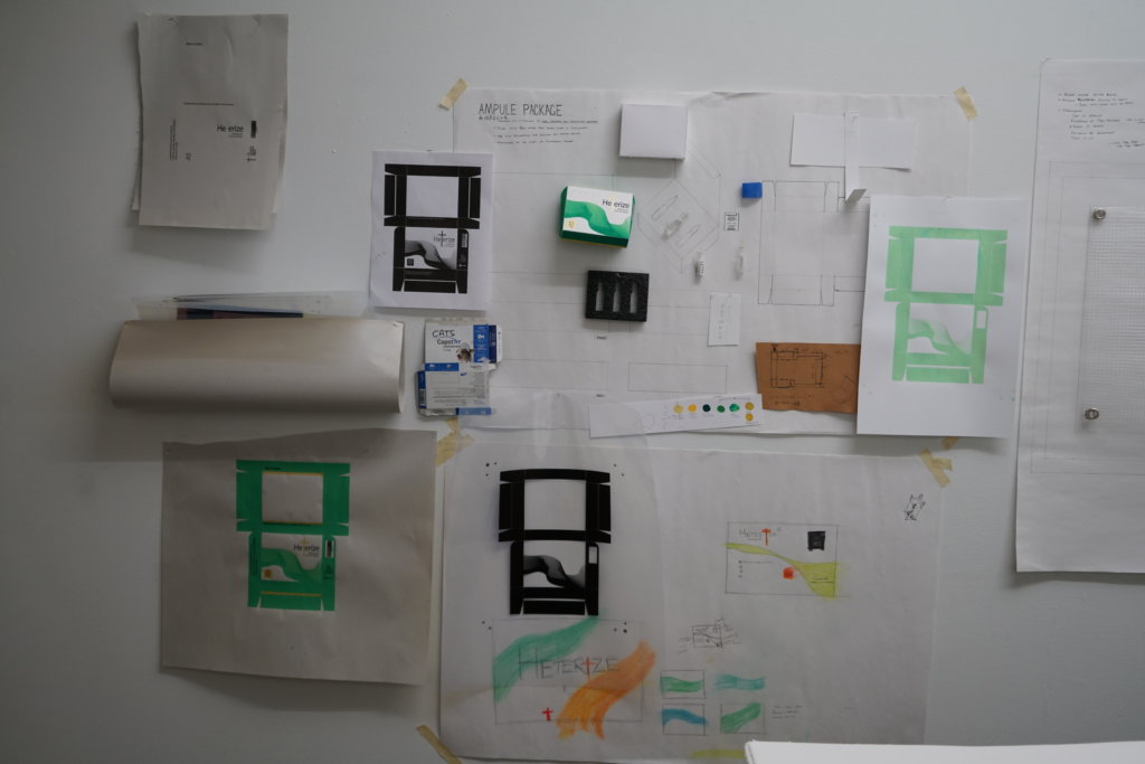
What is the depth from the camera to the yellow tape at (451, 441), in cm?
193.3
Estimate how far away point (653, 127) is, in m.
1.845
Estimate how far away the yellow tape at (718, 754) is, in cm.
197.9
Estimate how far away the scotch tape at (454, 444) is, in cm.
193.3
